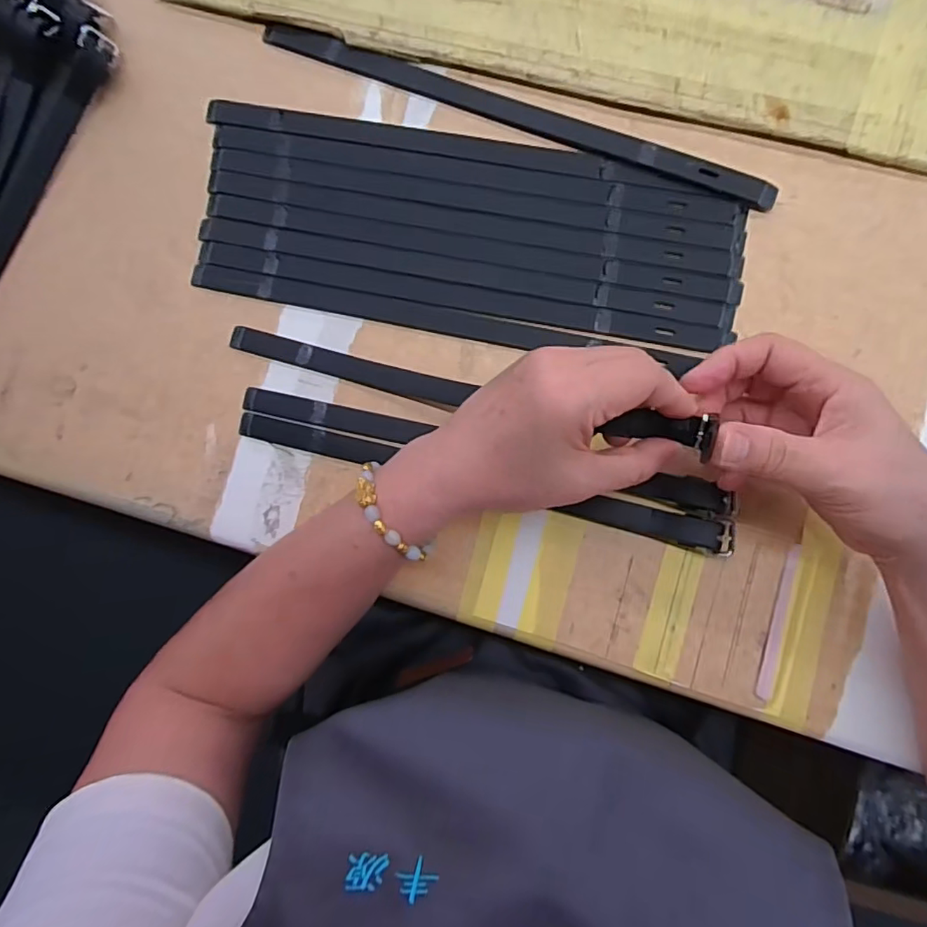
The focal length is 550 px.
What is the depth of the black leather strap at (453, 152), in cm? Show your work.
Edges: (212, 103), (744, 206)
True size ≈ 35.2 cm
Apparent size = √((744 - 212)² + (206 - 103)²) = 542 px
Depth = focal length · true size / apparent size = 550 · 35.2 / 542 = 35.7 cm
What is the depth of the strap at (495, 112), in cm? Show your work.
Edges: (266, 28), (776, 201)
True size ≈ 34.4 cm
Apparent size = √((776 - 266)² + (201 - 28)²) = 539 px
Depth = focal length · true size / apparent size = 550 · 34.4 / 539 = 35.1 cm
